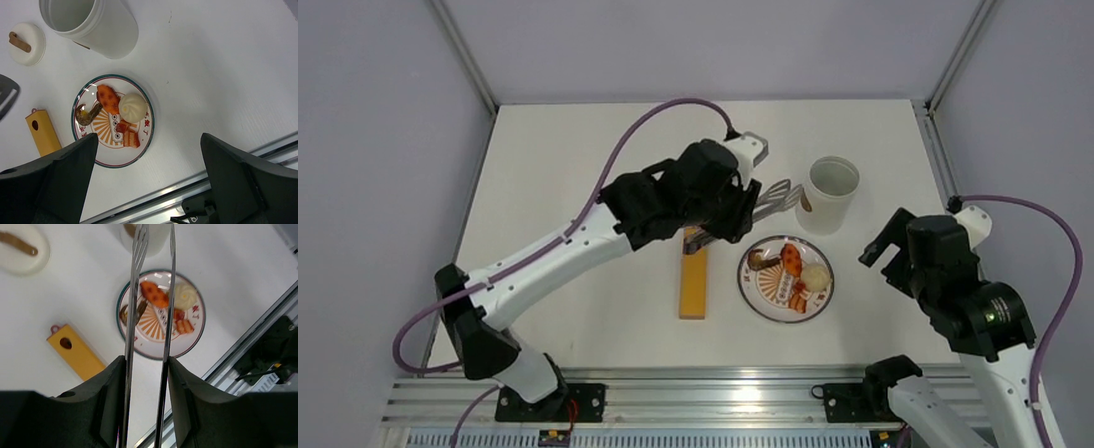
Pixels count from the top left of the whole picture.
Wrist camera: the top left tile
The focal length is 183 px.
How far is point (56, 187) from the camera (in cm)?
8.5
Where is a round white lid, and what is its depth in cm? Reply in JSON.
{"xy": [25, 44], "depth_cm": 44.1}
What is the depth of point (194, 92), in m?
0.356
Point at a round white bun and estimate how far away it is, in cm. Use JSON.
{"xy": [133, 107], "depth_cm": 34.7}
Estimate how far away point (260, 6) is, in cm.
32.0
